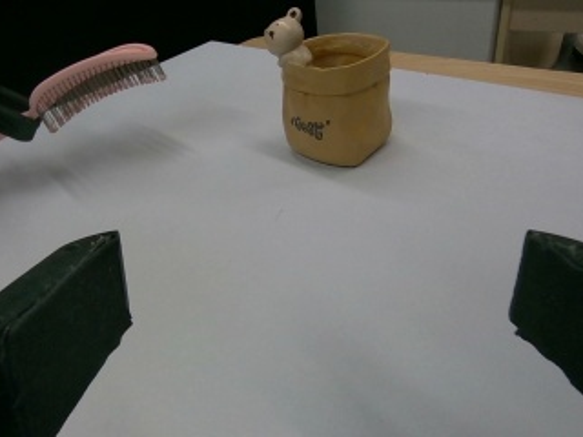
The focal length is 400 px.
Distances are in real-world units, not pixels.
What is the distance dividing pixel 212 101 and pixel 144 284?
0.278 m

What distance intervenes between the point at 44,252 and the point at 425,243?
0.263 metres

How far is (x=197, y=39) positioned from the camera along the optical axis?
1.407 meters

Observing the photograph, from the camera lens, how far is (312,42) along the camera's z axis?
0.305 m

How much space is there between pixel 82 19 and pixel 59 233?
110.5 centimetres

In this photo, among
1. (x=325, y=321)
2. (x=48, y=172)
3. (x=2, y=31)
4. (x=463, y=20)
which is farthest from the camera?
(x=463, y=20)

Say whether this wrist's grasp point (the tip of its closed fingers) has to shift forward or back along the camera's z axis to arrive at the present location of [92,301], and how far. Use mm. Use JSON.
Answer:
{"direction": "back", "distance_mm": 38}

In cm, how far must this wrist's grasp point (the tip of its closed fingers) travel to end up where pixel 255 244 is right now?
14.2

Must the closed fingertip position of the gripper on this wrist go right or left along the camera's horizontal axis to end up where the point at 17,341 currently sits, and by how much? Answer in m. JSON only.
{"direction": "left", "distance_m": 0.046}

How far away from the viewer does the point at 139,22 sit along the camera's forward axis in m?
1.241

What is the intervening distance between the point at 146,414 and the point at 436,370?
0.129 m

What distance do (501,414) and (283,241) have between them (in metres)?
0.143

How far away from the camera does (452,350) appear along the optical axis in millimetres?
175

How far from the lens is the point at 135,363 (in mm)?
197

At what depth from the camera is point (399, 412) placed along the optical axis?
0.521 ft

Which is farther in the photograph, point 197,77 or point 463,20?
point 463,20

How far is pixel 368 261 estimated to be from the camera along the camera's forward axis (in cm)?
22.4

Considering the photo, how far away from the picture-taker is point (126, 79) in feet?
1.096

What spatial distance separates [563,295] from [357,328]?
0.120 m

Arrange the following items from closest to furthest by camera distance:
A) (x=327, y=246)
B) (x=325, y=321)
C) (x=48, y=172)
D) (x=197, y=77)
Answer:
1. (x=325, y=321)
2. (x=327, y=246)
3. (x=48, y=172)
4. (x=197, y=77)

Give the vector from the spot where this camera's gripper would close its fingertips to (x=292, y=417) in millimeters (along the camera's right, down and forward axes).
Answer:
(-6, 77, 52)

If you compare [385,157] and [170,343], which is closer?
[170,343]

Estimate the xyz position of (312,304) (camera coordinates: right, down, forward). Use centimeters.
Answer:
(1.1, 4.5, 20.7)

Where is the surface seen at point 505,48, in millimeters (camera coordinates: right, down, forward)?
(698, -556, 1301)

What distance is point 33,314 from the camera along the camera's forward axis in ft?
0.198

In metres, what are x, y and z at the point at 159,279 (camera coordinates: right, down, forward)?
(-0.081, 0.038, 0.241)

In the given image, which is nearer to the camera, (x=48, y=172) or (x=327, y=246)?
(x=327, y=246)
